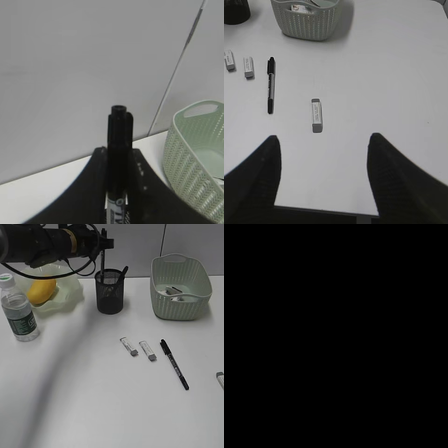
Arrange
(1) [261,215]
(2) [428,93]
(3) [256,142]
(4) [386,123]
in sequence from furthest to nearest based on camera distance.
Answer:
(2) [428,93] > (4) [386,123] > (3) [256,142] > (1) [261,215]

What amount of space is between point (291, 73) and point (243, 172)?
15.43 inches

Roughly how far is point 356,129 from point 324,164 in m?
0.081

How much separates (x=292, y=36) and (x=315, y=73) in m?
0.121

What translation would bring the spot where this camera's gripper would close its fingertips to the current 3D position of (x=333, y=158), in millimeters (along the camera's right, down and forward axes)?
(1, 52, 235)

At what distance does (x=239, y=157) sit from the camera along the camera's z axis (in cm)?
35.0

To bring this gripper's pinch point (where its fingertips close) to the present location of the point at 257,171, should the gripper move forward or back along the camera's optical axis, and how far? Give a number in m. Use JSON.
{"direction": "back", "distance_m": 0.039}

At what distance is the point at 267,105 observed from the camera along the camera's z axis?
1.335 ft

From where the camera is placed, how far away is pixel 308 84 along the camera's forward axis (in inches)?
17.38

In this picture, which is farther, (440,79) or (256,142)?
(440,79)

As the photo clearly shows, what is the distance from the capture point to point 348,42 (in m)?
0.519

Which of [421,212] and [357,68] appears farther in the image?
[357,68]

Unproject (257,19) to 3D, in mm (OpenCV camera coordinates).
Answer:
(-193, -226, 551)

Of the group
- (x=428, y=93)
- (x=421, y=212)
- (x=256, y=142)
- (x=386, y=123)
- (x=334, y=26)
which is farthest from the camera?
(x=334, y=26)

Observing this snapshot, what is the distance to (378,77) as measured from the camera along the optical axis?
46.2 cm

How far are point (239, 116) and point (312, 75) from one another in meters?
0.157

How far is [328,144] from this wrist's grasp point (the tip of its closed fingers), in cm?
25.1

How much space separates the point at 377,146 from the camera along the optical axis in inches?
4.12

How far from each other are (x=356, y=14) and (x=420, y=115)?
1.061ft

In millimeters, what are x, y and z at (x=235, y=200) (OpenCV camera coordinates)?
(-29, 25, 66)

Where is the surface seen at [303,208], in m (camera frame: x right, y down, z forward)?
(-0.045, 0.130, 0.315)

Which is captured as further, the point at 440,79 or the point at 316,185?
the point at 440,79

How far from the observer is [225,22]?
0.535 meters

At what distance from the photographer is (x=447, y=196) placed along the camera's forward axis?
70 mm

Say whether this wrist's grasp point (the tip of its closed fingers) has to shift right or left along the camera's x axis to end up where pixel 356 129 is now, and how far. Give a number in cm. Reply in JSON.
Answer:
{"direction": "right", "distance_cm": 4.0}

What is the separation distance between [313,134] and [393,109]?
0.152 meters

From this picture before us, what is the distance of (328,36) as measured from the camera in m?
0.516
